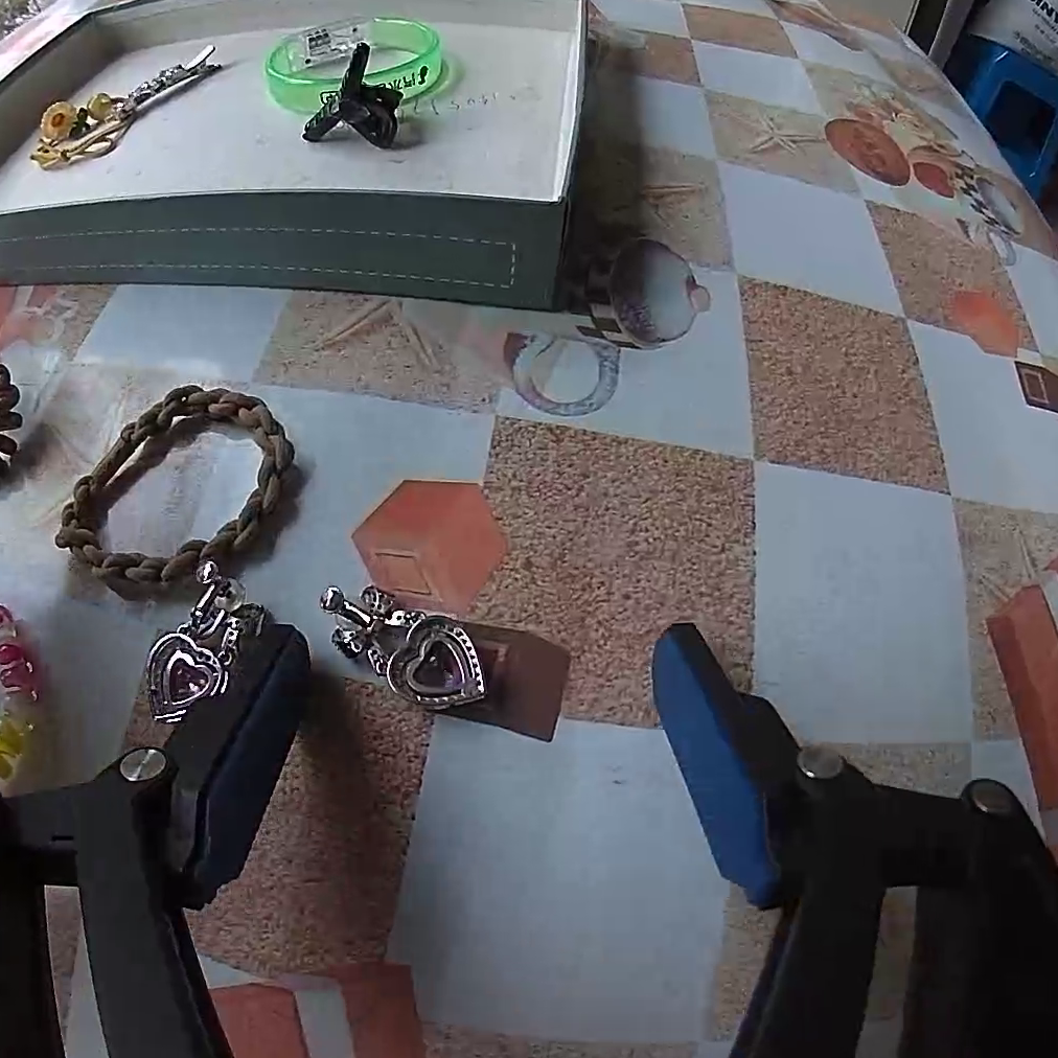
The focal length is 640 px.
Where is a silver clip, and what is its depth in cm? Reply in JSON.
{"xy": [422, 653], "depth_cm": 12.0}
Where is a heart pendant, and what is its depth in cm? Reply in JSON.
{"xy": [184, 672], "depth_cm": 11.8}
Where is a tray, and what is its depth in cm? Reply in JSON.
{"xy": [150, 220], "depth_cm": 15.2}
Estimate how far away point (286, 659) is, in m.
0.105
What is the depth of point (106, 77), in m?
0.266
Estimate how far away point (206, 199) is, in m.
0.144
